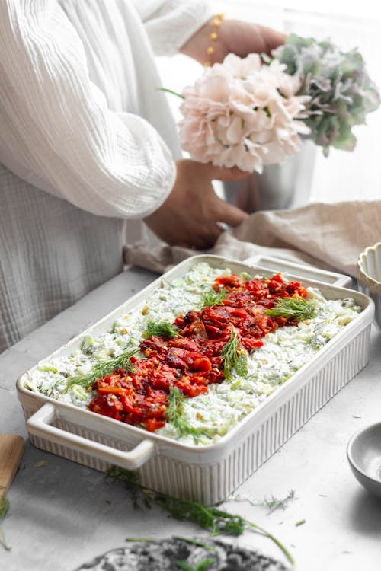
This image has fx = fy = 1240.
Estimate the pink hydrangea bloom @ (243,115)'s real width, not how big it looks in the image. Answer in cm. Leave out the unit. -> 16
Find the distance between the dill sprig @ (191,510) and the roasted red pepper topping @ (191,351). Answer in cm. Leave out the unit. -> 19
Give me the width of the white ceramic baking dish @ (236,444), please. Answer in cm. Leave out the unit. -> 21
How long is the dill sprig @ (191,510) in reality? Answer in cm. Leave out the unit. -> 19
